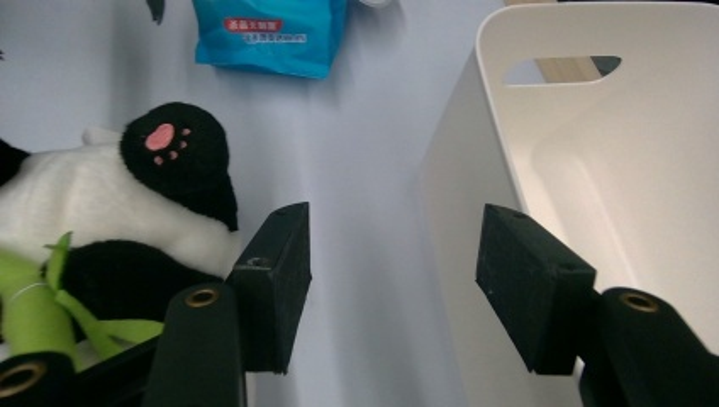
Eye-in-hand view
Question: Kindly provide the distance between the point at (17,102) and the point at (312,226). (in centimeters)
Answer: I get 26.6 cm.

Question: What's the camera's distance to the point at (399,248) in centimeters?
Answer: That's 29.0 cm.

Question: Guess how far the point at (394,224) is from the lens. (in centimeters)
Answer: I'd estimate 29.7 cm.

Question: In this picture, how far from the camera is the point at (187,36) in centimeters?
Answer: Maybe 34.8 cm.

